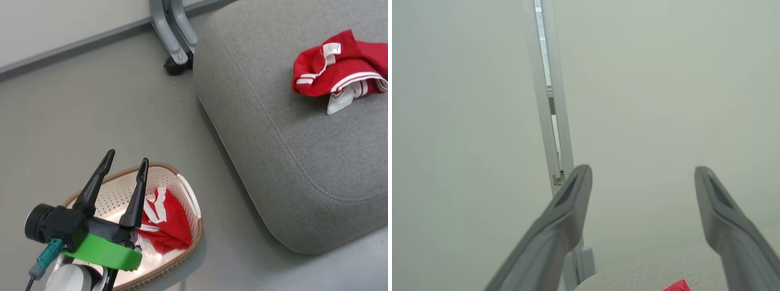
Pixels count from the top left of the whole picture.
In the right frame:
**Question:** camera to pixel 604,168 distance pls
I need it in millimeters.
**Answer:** The distance between the lens and pixel 604,168 is 870mm.

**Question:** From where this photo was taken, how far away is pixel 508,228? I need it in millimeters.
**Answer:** From the lens, pixel 508,228 is about 856mm away.

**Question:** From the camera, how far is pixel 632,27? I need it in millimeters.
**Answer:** The depth of pixel 632,27 is 835mm.

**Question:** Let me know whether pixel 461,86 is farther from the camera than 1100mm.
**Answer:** no

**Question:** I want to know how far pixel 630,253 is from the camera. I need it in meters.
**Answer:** From where the picture was taken, pixel 630,253 is about 0.908m away.

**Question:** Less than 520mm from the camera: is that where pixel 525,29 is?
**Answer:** no

